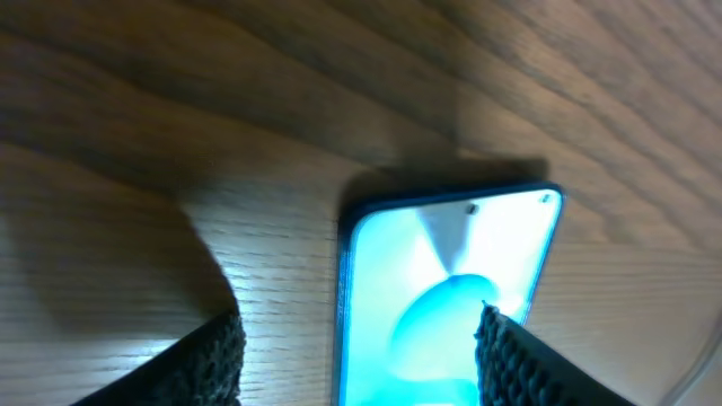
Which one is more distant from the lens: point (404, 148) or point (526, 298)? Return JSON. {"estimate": "point (526, 298)"}
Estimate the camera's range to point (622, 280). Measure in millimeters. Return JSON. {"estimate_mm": 182}
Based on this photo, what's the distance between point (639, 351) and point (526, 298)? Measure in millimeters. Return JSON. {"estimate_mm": 174}
